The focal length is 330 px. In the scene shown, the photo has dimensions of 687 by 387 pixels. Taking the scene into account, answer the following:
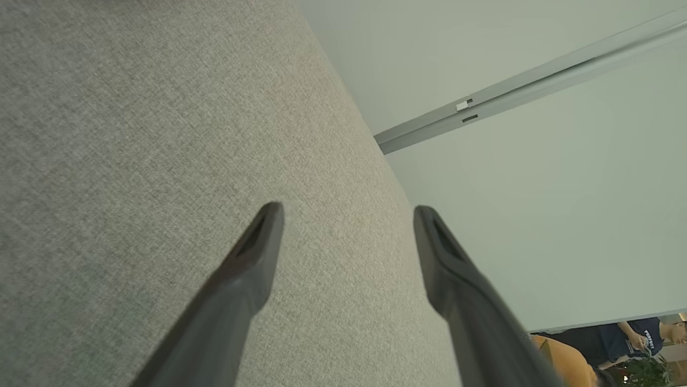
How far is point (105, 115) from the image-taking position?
13.2cm

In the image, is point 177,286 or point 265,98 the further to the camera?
point 265,98

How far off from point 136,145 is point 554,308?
1182 millimetres

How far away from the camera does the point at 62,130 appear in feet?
0.384

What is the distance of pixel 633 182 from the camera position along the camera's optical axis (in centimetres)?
69.7

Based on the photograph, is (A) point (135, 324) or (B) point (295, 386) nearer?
(A) point (135, 324)

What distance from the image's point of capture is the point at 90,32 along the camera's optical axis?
13.4cm

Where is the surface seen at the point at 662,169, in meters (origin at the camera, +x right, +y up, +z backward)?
(0.661, 0.050, -0.665)

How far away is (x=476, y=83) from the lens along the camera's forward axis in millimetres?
627

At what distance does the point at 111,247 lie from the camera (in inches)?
4.81

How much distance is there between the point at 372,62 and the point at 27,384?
637 mm

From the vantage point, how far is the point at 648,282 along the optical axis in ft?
2.814

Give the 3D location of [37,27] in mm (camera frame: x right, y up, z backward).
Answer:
(-116, 63, -117)

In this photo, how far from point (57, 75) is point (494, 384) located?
171 mm

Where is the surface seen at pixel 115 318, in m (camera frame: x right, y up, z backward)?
(-0.085, -0.047, -0.118)

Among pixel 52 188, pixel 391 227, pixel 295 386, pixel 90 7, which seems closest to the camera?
pixel 52 188

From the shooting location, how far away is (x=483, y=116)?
0.667 metres

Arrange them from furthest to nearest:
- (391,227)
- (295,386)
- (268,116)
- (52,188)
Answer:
(391,227), (268,116), (295,386), (52,188)

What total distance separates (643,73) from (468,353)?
2.452 feet

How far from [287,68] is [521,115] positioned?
558 mm

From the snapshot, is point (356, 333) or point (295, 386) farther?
point (356, 333)

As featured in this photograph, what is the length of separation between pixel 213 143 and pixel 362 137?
0.758ft

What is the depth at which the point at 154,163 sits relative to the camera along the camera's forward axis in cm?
14.5
